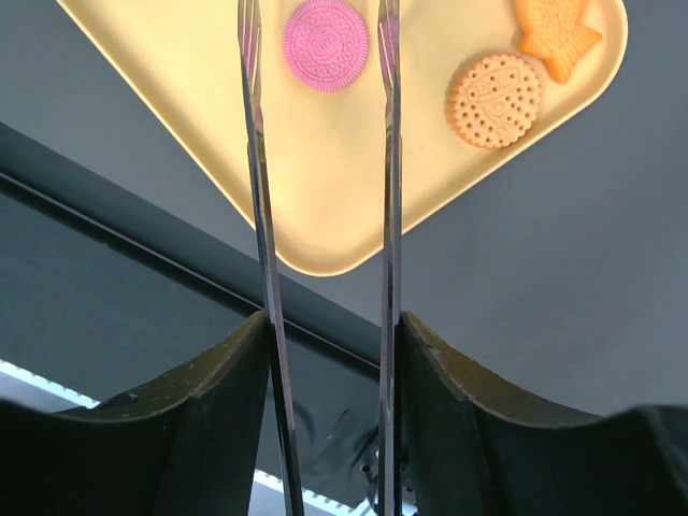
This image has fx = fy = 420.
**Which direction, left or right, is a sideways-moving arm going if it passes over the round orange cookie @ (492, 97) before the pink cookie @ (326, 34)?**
left

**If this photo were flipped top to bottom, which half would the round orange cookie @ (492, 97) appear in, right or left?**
right

